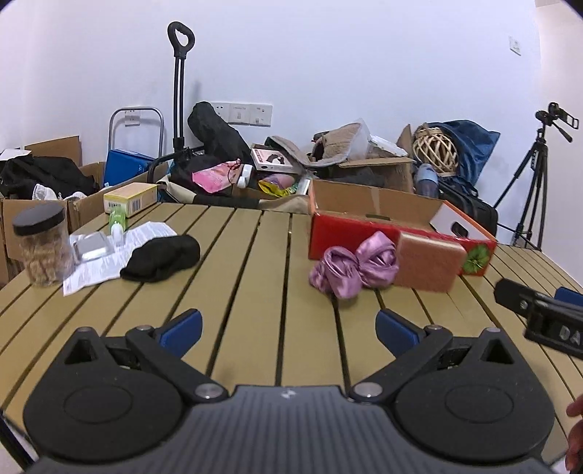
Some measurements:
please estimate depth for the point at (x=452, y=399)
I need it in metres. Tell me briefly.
I'd say 0.049 metres.
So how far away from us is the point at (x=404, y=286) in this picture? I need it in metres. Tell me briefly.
About 0.354 metres.
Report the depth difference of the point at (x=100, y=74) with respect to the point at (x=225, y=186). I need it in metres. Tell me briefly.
Approximately 0.146 metres.
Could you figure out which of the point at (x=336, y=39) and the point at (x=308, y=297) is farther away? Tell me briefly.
My answer is the point at (x=336, y=39).
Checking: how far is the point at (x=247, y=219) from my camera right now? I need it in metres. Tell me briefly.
Close to 0.523 metres.
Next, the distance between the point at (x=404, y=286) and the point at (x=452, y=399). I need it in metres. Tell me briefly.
About 0.328 metres.
